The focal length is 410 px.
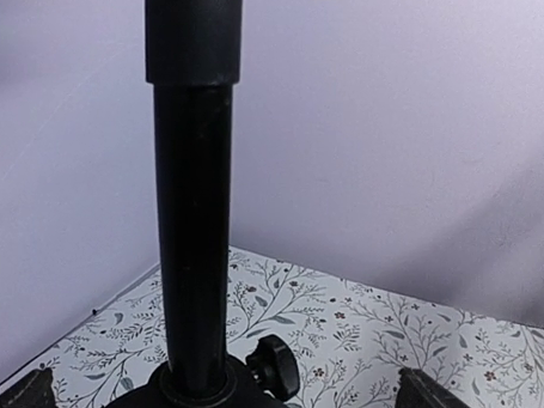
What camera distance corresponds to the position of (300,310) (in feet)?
2.018

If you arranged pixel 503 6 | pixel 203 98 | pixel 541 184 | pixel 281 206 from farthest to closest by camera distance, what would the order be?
pixel 281 206
pixel 541 184
pixel 503 6
pixel 203 98

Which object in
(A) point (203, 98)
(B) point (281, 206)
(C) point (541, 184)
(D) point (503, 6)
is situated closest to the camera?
(A) point (203, 98)

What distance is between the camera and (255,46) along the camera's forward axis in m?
0.665

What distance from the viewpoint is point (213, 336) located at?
0.114 meters

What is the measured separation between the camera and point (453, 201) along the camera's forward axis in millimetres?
638

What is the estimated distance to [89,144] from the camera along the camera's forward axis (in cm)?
50.5

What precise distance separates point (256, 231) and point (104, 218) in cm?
32.1

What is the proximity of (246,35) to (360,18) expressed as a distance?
7.83 inches

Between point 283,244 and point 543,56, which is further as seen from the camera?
point 283,244

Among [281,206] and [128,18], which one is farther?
[281,206]

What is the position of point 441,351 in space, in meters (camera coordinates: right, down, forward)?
(0.253, 0.214, 0.540)

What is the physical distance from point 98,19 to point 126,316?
16.67 inches

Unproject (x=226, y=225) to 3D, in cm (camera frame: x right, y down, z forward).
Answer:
(-1.2, 0.5, 10.3)

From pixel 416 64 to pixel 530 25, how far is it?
19.7 centimetres

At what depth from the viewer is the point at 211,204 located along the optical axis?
0.096m

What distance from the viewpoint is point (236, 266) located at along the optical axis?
71.6cm

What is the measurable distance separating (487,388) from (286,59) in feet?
1.938

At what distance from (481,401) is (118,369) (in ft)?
1.552

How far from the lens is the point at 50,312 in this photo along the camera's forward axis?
0.490m

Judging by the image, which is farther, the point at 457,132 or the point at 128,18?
the point at 457,132

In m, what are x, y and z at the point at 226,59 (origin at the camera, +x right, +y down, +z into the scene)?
(-0.009, -0.031, 0.084)

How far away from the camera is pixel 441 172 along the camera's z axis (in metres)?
0.629
